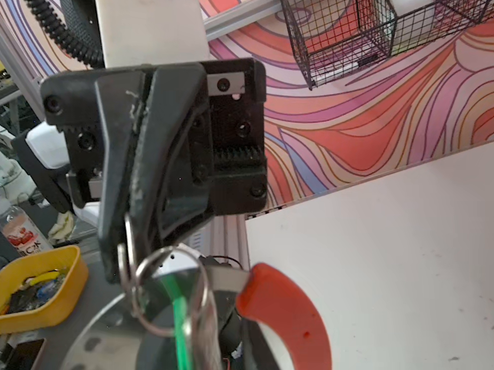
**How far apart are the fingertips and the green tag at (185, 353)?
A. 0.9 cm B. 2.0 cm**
B

